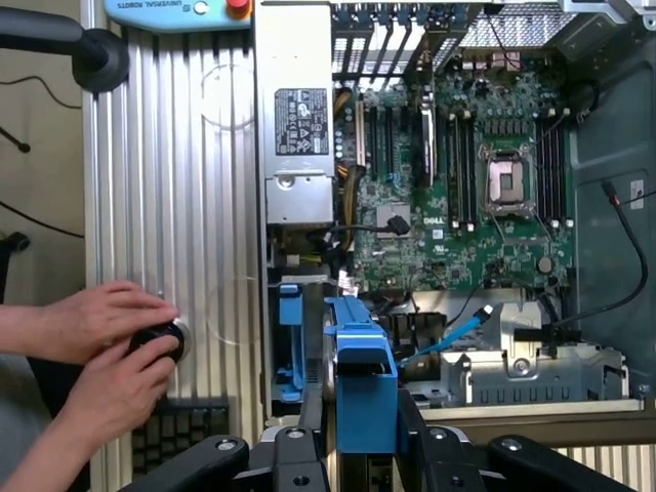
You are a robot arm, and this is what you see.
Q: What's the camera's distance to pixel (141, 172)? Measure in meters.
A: I'd estimate 0.548 m.
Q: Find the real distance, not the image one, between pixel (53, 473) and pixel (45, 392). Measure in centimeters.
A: About 20.7 cm.
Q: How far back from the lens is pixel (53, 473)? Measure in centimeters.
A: Estimated at 39.9 cm.
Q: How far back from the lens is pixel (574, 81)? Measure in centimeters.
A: The camera is 53.1 cm from pixel (574, 81).
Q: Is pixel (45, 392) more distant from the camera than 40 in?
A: no
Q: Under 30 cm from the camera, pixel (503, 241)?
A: no
